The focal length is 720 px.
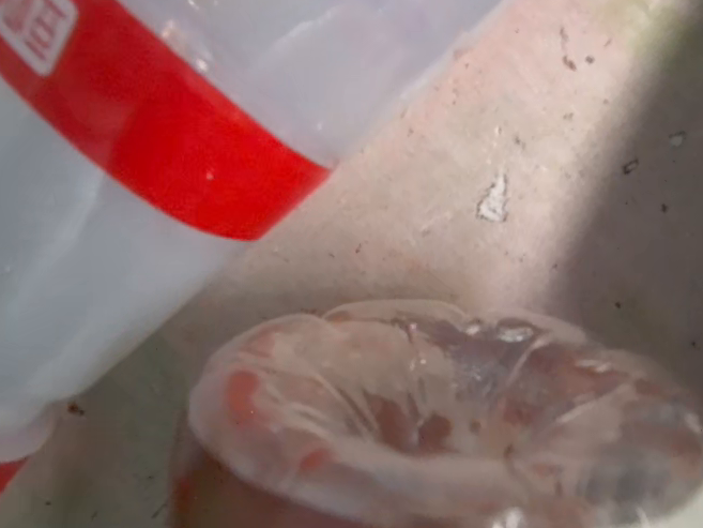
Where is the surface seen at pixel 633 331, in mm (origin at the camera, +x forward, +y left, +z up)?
(119, -48, -11)

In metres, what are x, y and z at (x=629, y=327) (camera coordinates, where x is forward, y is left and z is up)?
(0.119, -0.048, -0.011)

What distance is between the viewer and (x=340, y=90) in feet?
0.267

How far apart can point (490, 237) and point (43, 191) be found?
0.068 m

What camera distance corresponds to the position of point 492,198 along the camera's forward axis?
0.119 metres

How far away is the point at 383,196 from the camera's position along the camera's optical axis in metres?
0.120

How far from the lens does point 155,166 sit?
8.0cm

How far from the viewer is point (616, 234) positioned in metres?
0.118

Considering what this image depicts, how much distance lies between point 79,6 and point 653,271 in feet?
0.303

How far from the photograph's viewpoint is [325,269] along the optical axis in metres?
0.121

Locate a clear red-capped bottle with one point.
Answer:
[202,11]

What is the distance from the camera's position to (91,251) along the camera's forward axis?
0.085m

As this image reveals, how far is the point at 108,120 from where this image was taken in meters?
0.078

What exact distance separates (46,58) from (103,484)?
73mm
